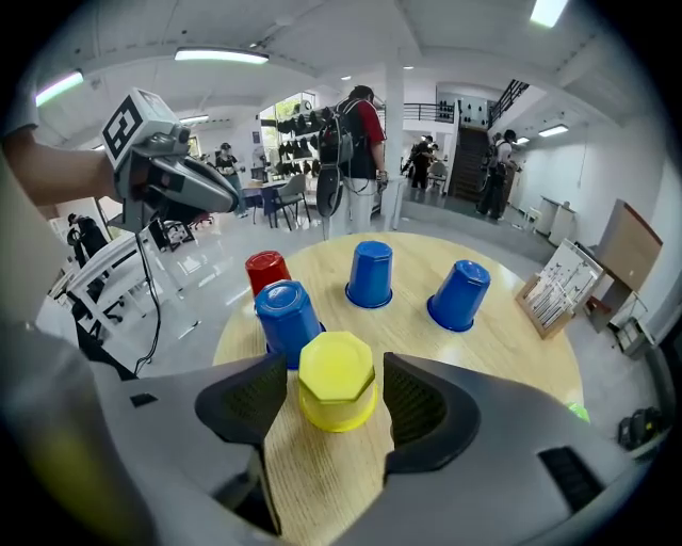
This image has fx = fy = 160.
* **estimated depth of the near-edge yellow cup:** 89 millimetres
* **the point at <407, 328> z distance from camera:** 197 millimetres
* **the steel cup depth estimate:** steel cup not found
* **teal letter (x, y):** not in this picture
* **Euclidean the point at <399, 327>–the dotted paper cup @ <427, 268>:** dotted paper cup not found
